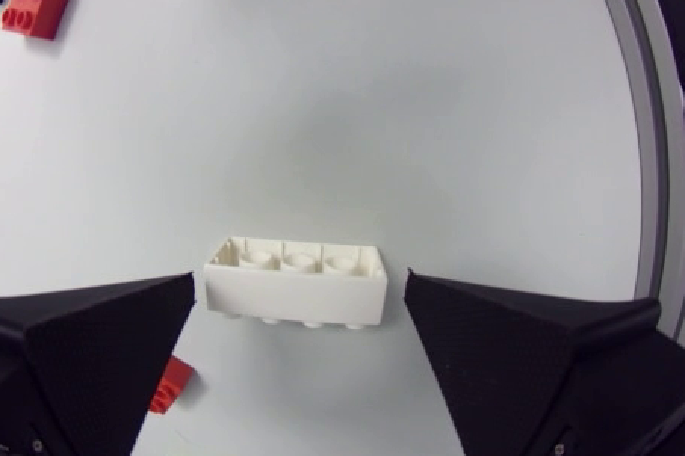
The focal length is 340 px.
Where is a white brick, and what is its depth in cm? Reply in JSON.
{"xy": [294, 280], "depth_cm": 10.2}
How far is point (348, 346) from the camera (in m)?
0.151
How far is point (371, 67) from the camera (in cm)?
12.5
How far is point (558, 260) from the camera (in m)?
0.133
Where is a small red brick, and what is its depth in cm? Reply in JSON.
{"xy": [174, 382], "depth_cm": 14.7}
